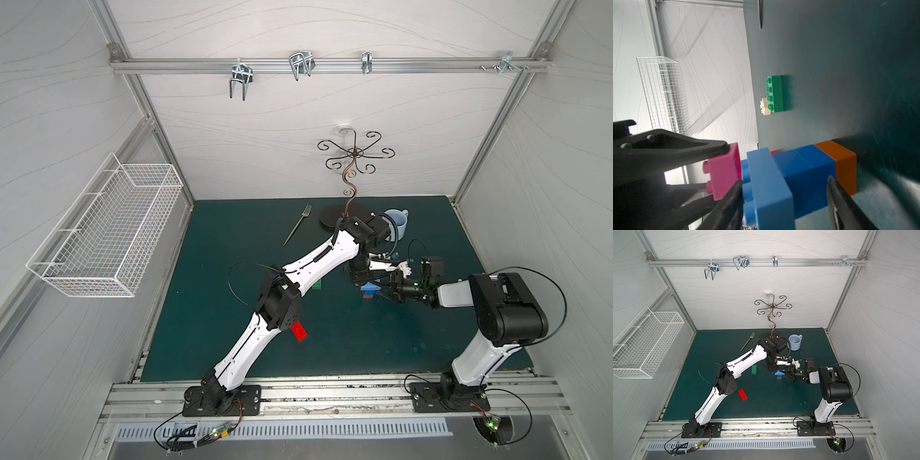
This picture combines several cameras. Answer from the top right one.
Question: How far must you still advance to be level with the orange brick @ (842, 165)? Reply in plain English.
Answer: The orange brick @ (842, 165) is 0.4 in ahead.

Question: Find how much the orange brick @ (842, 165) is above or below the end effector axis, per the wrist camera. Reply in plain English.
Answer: You need 0.4 in up.

